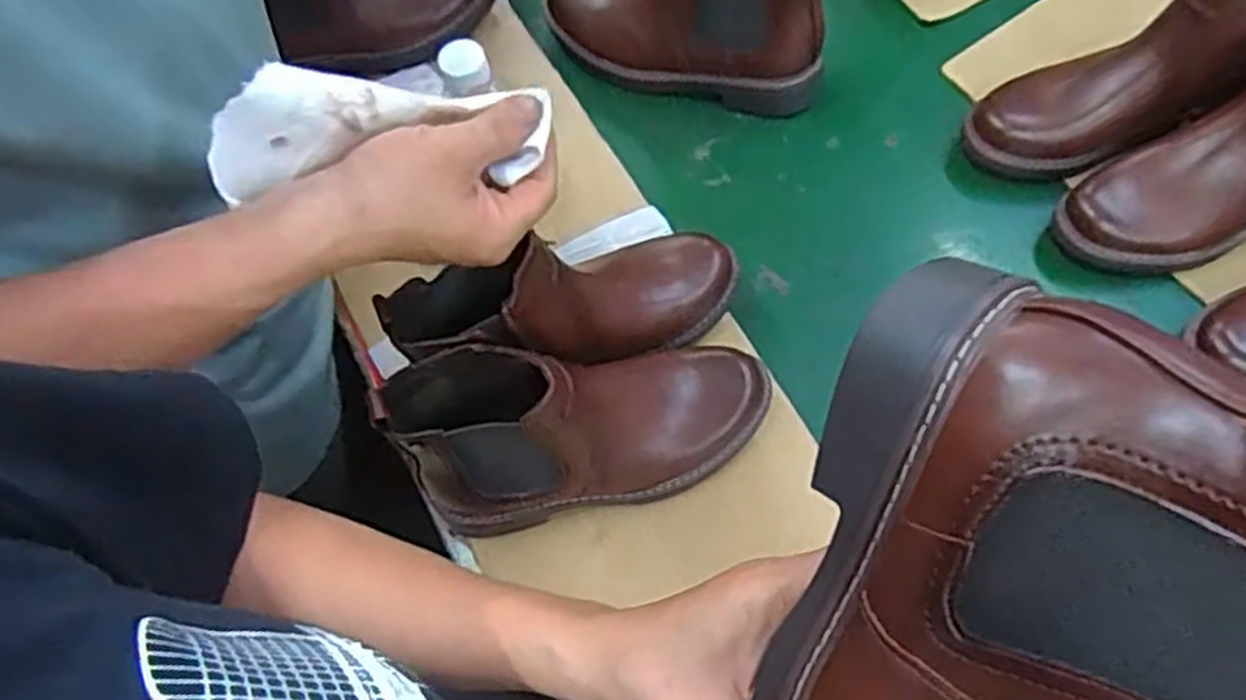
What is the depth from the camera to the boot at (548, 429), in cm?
55.5
